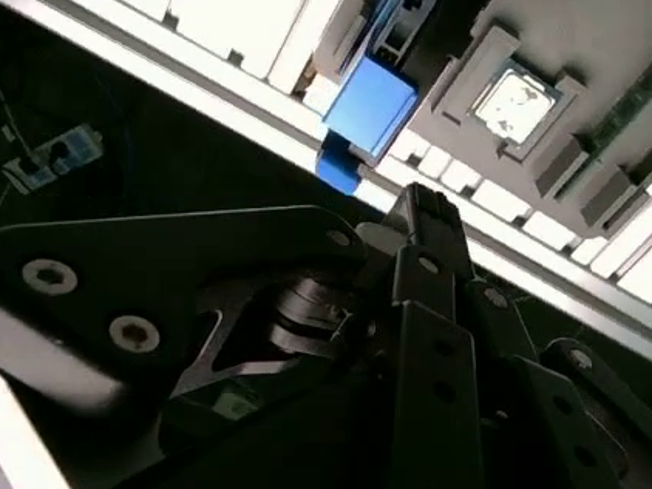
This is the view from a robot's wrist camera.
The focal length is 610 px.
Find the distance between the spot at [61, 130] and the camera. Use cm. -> 131.3
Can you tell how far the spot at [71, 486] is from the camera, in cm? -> 6.8
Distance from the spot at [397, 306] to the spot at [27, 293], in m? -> 0.056
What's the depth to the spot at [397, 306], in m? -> 0.103
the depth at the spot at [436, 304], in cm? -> 11.1
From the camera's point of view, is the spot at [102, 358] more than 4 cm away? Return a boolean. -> True
